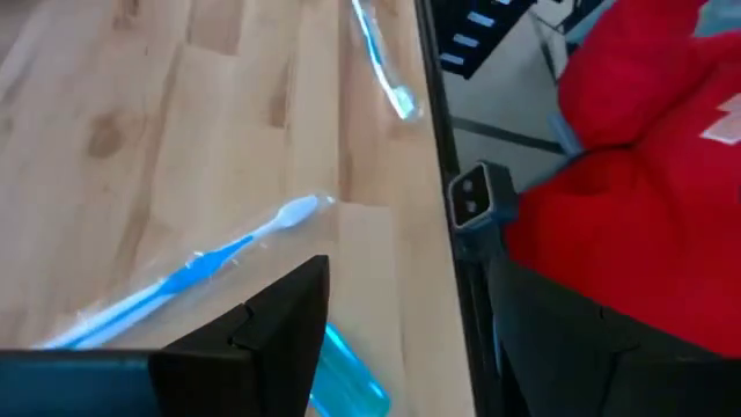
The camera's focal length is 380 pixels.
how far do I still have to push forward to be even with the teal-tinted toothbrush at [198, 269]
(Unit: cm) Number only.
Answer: 9.3
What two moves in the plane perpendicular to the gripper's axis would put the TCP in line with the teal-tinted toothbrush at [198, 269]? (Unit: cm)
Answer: 11.0 to the left / 4.8 down
